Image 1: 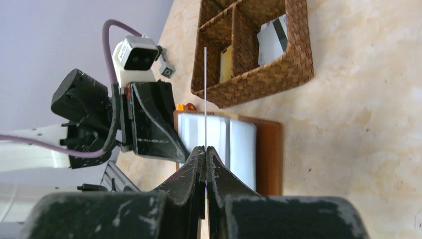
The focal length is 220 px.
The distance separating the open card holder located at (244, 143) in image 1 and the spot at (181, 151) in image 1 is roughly 9 cm.
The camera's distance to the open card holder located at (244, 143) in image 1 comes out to 19 cm.
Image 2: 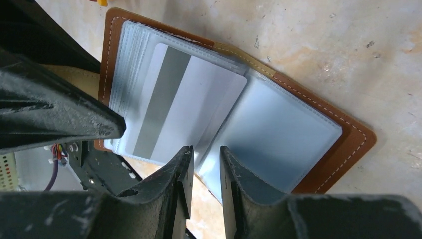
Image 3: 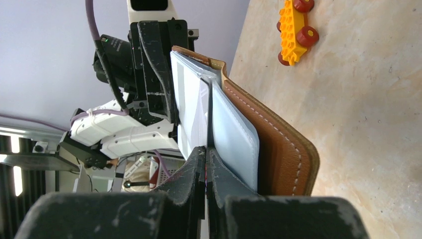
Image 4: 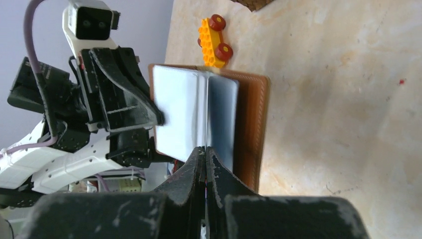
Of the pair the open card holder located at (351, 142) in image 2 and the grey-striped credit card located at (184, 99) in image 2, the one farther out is the grey-striped credit card.
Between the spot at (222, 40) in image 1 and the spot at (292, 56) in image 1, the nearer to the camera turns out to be the spot at (292, 56) in image 1.
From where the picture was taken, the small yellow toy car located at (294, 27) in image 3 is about 31 cm away.
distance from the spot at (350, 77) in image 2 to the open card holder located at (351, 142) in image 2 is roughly 3 cm
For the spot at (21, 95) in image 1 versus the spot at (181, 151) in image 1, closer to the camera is the spot at (181, 151) in image 1.
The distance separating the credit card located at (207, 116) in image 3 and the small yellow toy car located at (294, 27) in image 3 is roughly 25 cm.
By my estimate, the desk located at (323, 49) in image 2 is 11 cm from the camera.
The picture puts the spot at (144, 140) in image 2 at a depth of 15 cm.
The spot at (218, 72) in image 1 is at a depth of 46 cm.
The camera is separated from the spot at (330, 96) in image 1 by 29 cm.
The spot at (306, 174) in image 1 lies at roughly 28 cm from the camera.
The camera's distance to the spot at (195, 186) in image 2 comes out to 19 cm.
